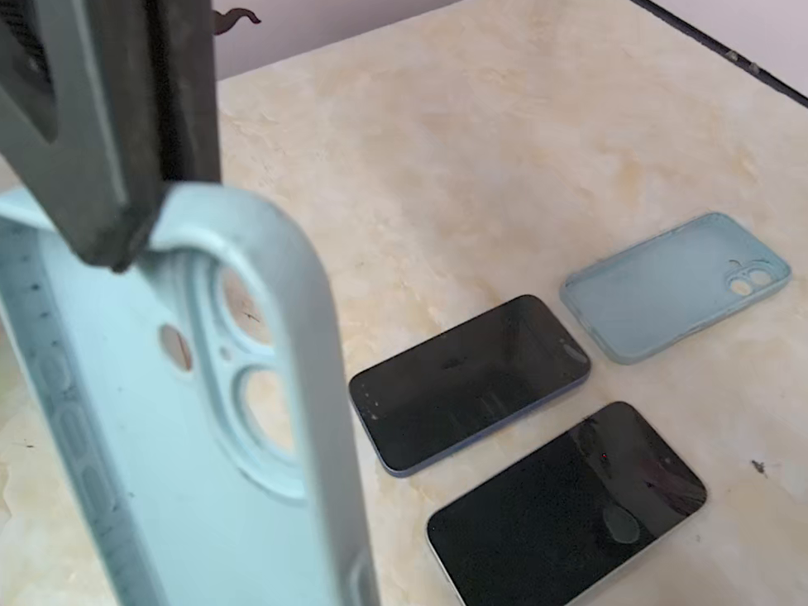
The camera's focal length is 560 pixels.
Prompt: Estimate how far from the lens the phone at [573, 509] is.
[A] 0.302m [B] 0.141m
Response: A

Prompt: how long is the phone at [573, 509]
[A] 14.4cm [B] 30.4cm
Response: A

